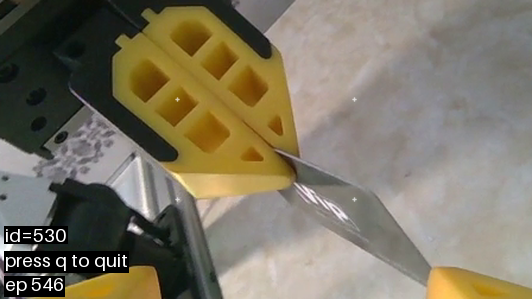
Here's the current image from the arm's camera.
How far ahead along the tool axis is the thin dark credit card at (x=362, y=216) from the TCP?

4.5 centimeters or so.

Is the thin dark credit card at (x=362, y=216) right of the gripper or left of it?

It's right for the thin dark credit card at (x=362, y=216).

